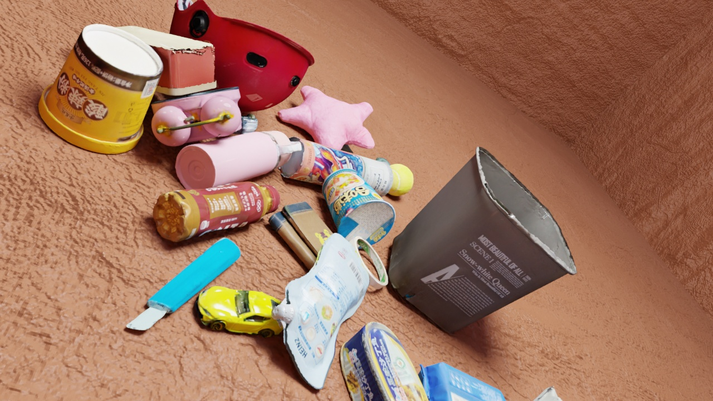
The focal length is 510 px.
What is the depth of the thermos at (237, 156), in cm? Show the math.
Edges: (175, 171), (300, 145)
Actual span parallel to the image plane ≈ 18.3 cm
Span in pixels = √((300 - 175)² + (171 - 145)²) = 128 px
Distance = focal length · actual span / span in pixels = 510 · 18.3 / 128 = 72.9 cm
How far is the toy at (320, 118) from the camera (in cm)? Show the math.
Edges: (277, 114), (374, 142)
Actual span parallel to the image plane ≈ 19.7 cm
Span in pixels = √((374 - 277)² + (142 - 114)²) = 101 px
Distance = focal length · actual span / span in pixels = 510 · 19.7 / 101 = 99.5 cm
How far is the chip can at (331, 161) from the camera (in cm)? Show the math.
Edges: (289, 158), (392, 185)
Actual span parallel to the image plane ≈ 18.7 cm
Span in pixels = √((392 - 289)² + (185 - 158)²) = 106 px
Distance = focal length · actual span / span in pixels = 510 · 18.7 / 106 = 90.0 cm
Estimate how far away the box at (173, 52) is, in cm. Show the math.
Edges: (118, 27), (214, 49)
Actual span parallel to the image plane ≈ 13.5 cm
Span in pixels = √((214 - 118)² + (49 - 27)²) = 98 px
Distance = focal length · actual span / span in pixels = 510 · 13.5 / 98 = 70.3 cm
